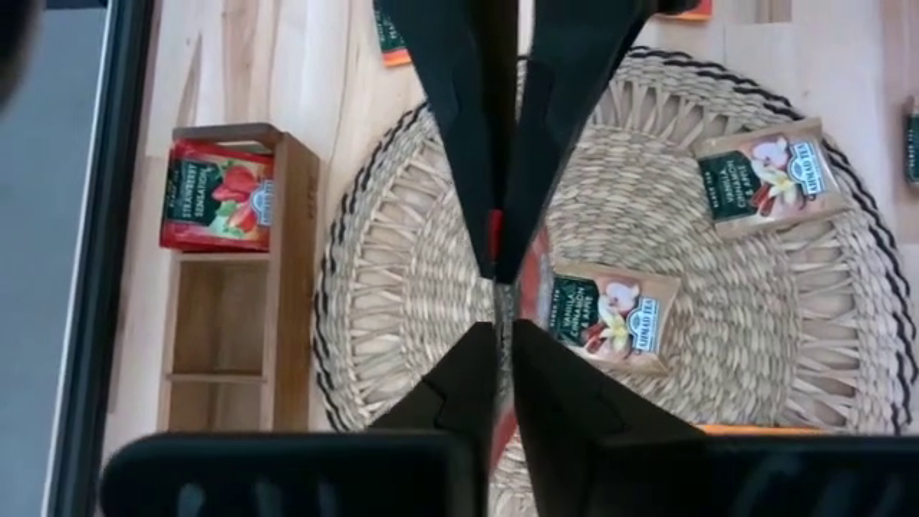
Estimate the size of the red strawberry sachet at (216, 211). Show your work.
Actual size ≈ 6.8 cm
Edge pixels: (213, 250), (223, 146)
Apparent size = √((223 − 213)² + (250 − 146)²) = 104 px
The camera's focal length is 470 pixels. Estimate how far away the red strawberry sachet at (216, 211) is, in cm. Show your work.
Depth = focal length × actual size / apparent size = 470 × 6.8 / 104 = 30.7 cm
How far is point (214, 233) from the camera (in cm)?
29.8
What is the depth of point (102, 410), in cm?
34.5
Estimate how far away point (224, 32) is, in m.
0.375
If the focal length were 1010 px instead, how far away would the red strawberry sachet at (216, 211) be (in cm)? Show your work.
Depth = focal length × actual size / apparent size = 1010 × 6.8 / 104 = 66.0 cm
